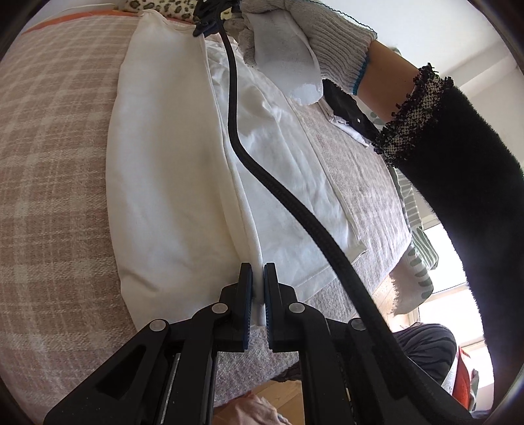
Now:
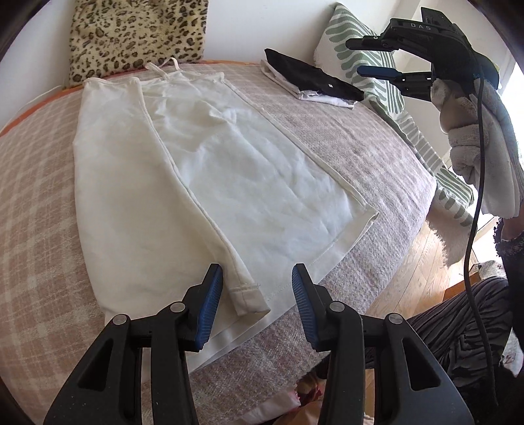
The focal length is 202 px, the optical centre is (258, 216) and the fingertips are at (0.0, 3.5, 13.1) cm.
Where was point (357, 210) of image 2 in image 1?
[352, 241]
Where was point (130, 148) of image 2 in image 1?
[182, 102]
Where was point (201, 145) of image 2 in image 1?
[252, 133]
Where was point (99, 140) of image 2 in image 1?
[150, 78]
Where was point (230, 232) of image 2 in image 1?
[261, 228]
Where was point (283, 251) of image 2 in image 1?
[298, 258]
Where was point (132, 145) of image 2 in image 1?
[184, 99]
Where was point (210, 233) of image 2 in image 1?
[248, 223]
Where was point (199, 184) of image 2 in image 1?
[243, 170]
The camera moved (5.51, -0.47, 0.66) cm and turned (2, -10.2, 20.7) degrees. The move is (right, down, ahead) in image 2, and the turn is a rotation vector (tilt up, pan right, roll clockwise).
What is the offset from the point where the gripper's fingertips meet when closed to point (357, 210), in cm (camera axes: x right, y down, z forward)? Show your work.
In image 1: (352, 241)
Lens distortion: small
Corrected for the turn = (352, 241) rotated by (-2, 10.2, -20.7) degrees = (404, 205)
Shift in x = 404 - 357 = 47 px
Pixels from centre = 404 - 258 = 146 px
Depth = (focal length * move right - pixels from centre * move ahead) / shift = (202 * 5.51 - 146 * 0.66) / 47 = (1113.02 - 96.36) / 47 = 1016.66 / 47 = 21.6 cm
Right of the camera ≈ 11.6 cm
Down from the camera ≈ -0.7 cm
Offset = (right, down, depth) - fingertips = (11.6, -0.7, 21.6) - (0.0, 3.5, 13.1) = (11.6, -4.2, 8.5) cm
If I closed now, would that point be between the fingertips? no
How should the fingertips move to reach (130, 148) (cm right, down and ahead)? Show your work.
In image 1: (182, 102)
Lens distortion: too large to triangulate
Estimated depth ≈ 16.5 cm
Right of the camera ≈ -12.8 cm
Down from the camera ≈ -6.9 cm
Offset = (right, down, depth) - fingertips = (-12.8, -6.9, 16.5) - (0.0, 3.5, 13.1) = (-12.8, -10.4, 3.4) cm
If I closed now, would that point be between the fingertips? no
